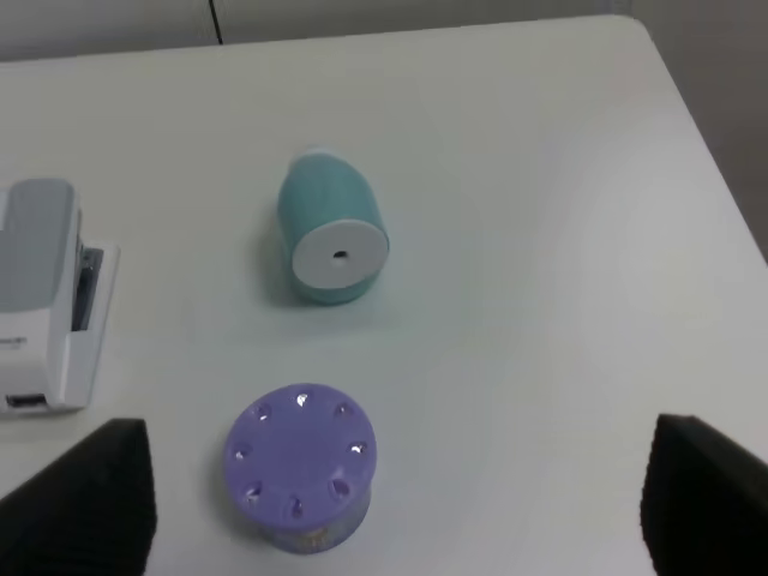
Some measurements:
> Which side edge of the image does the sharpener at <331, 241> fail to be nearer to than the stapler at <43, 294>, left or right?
left
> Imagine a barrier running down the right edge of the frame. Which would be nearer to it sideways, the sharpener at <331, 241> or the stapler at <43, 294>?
the sharpener
